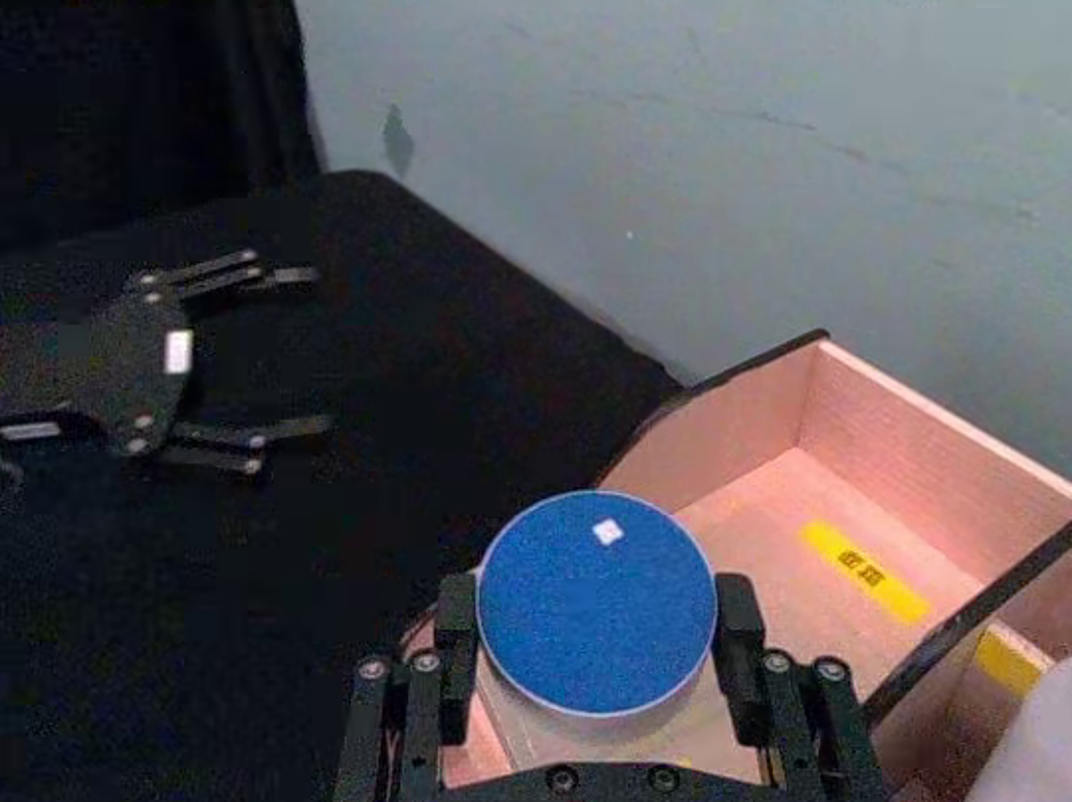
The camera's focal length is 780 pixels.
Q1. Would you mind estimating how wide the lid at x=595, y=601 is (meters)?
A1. 0.046

